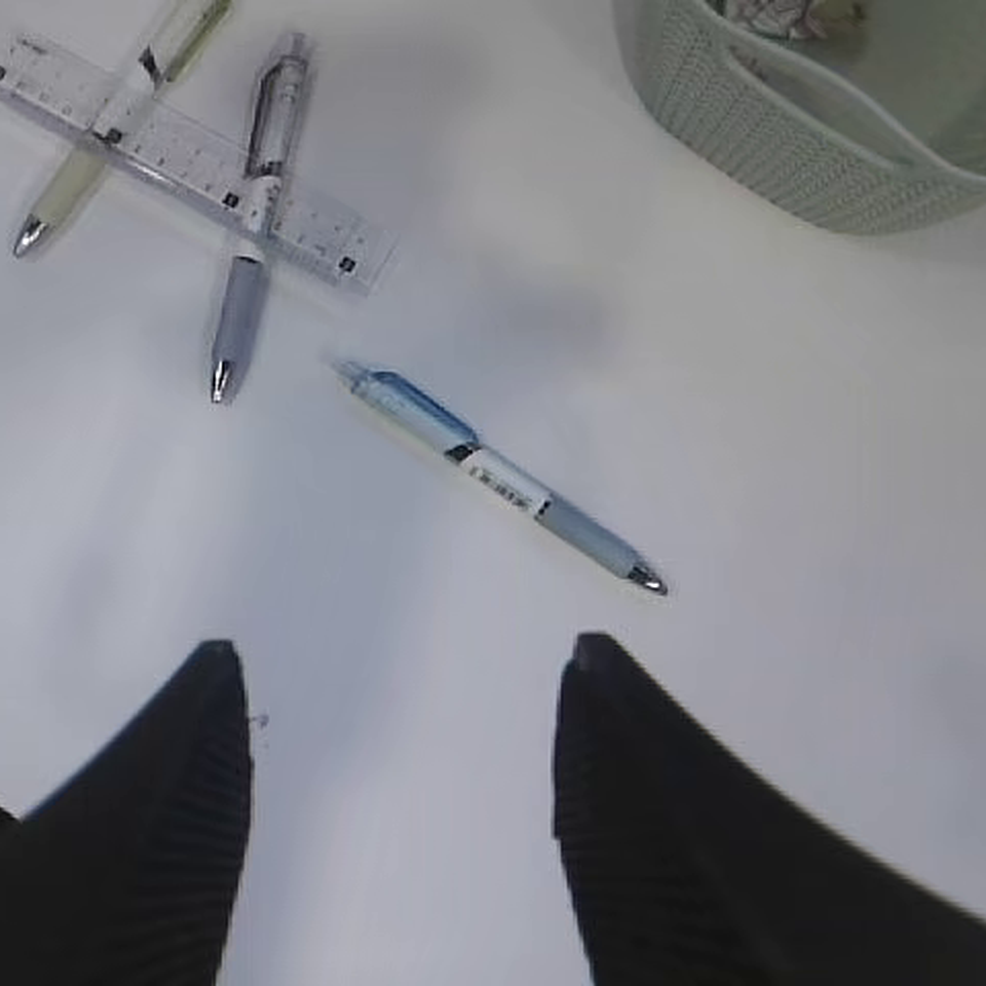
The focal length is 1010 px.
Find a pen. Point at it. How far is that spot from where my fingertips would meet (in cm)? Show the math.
Where the fingertips would meet: at (395, 665), depth ≈ 12.1 cm
Pen: at (381, 389), depth ≈ 37.3 cm
Ahead = object depth − fingertip depth = 37.3 − 12.1 = 25.2 cm
Right of the fingertips ≈ -0.8 cm
Down from the fingertips ≈ -4.9 cm
Distance = √(ahead² + right² + down²) = √(25.2² + (-0.8)² + (-4.9)²) = 25.7 cm
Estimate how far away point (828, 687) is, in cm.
37.3
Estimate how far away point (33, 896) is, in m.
0.069
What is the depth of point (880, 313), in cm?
39.6
